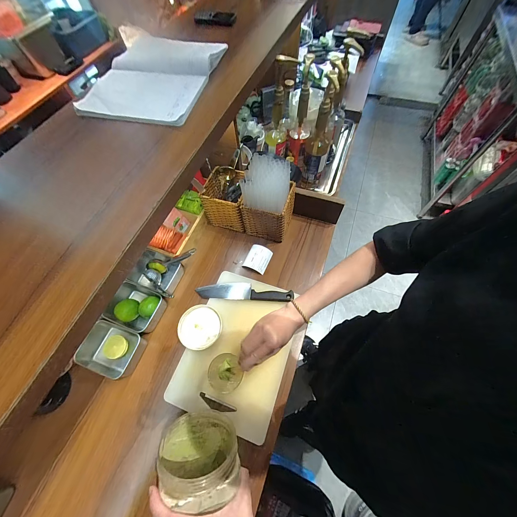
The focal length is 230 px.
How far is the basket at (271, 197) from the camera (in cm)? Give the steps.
Edge pixels: (270, 154), (260, 238)
Physical size across the view ≈ 24.5 cm
Apparent size = √((270 - 260)² + (238 - 154)²) = 85 px
Distance = focal length · physical size / apparent size = 230 · 24.5 / 85 = 66.3 cm
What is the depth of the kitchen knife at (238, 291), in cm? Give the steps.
Edge pixels: (195, 289), (293, 293)
Physical size across the view ≈ 27.6 cm
Apparent size = √((293 - 195)² + (293 - 289)²) = 98 px
Distance = focal length · physical size / apparent size = 230 · 27.6 / 98 = 64.8 cm
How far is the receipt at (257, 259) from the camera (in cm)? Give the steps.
Edge pixels: (263, 246), (252, 270)
Physical size across the view ≈ 8.2 cm
Apparent size = √((263 - 252)² + (270 - 246)²) = 26 px
Distance = focal length · physical size / apparent size = 230 · 8.2 / 26 = 72.5 cm
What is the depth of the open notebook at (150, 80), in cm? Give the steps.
Edge pixels: (74, 107), (227, 44)
Physical size across the view ≈ 38.4 cm
Apparent size = √((227 - 74)² + (107 - 44)²) = 165 px
Distance = focal length · physical size / apparent size = 230 · 38.4 / 165 = 53.5 cm
